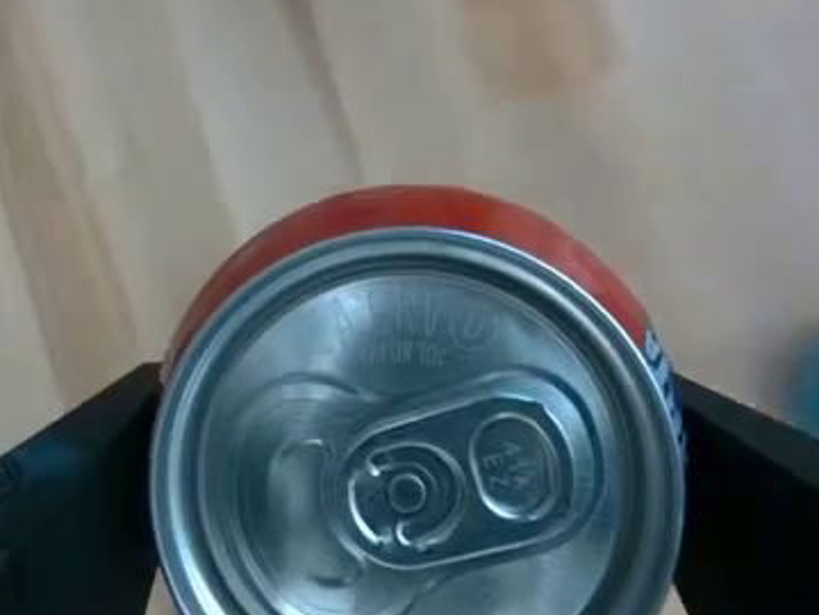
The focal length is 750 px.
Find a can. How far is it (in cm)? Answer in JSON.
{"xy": [417, 452], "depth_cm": 7.7}
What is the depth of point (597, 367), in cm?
7.6
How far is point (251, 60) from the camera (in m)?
0.25
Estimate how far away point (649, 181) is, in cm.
23.2
